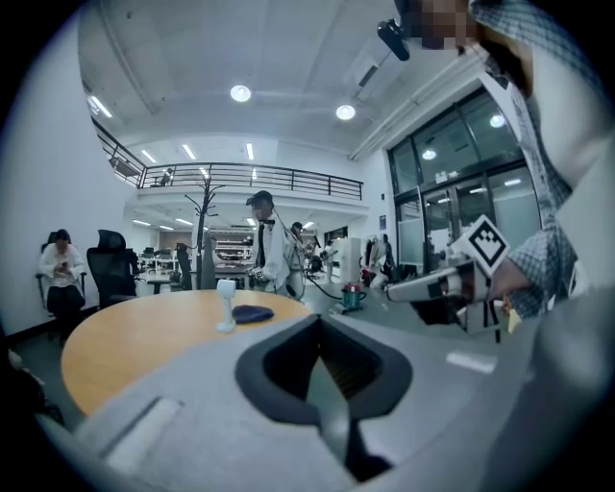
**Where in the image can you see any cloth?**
column 252, row 314

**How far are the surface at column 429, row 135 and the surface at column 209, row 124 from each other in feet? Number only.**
20.0

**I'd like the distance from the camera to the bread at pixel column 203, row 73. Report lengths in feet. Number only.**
No bread in view

